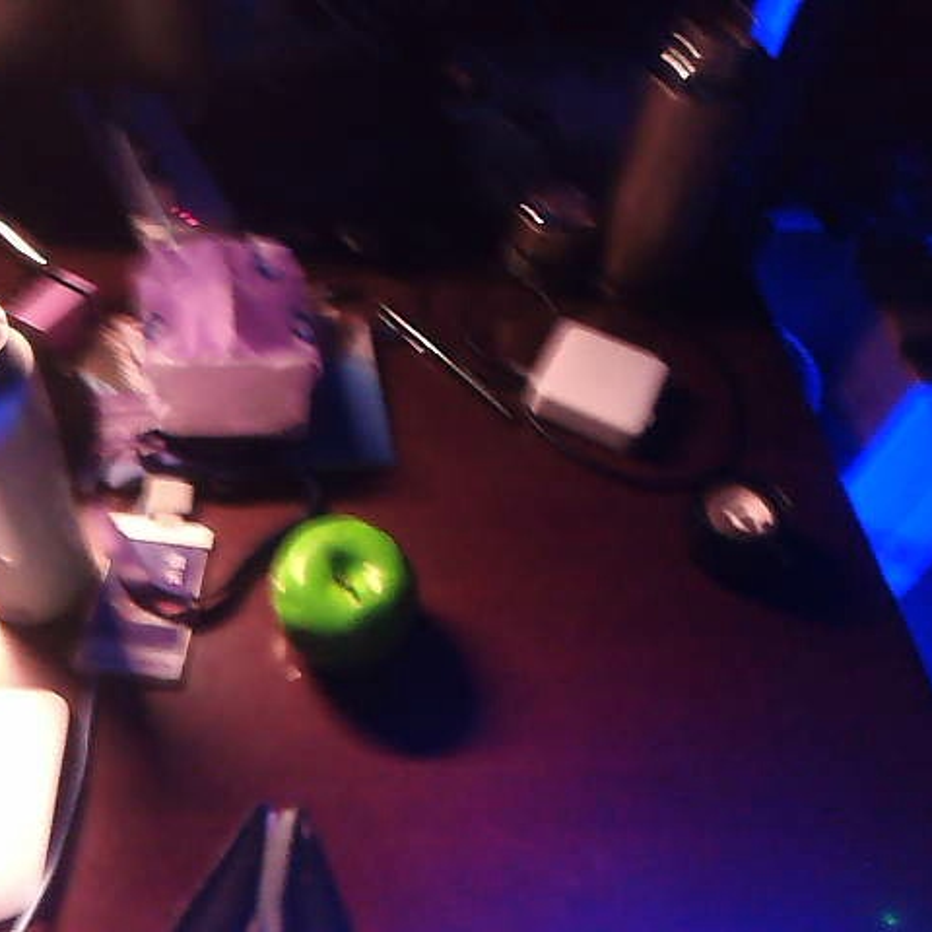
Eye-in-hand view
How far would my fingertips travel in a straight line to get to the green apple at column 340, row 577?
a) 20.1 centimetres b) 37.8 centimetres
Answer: b
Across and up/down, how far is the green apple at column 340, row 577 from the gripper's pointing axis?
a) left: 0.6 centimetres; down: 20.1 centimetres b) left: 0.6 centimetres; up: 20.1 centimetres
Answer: a
